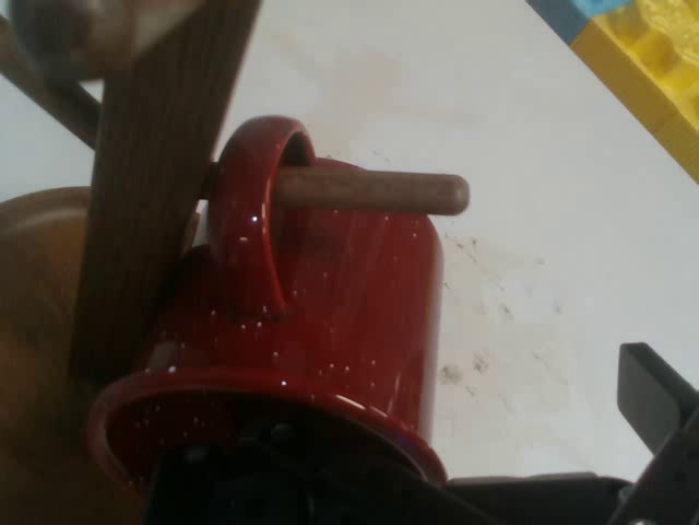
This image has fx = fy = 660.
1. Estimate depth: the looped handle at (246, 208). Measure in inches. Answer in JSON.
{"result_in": 5.8}
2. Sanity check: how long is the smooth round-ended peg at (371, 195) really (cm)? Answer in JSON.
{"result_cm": 4.3}
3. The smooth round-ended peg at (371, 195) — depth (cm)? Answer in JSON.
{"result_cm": 14.8}
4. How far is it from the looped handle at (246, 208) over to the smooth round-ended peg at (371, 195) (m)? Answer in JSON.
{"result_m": 0.028}
